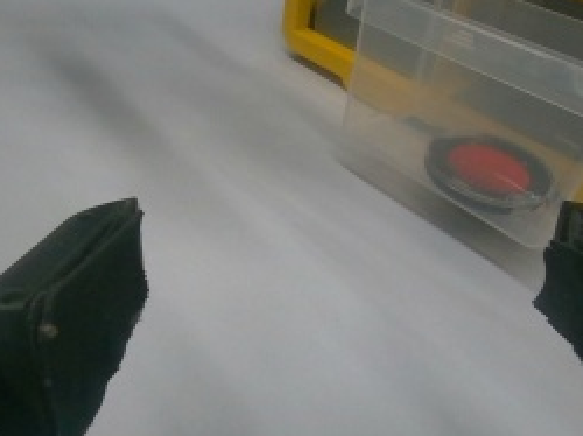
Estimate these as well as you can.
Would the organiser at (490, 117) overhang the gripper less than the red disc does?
no
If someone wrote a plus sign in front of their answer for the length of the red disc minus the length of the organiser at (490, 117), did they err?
yes
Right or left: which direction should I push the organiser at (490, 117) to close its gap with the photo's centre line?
left
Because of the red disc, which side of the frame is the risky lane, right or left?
right
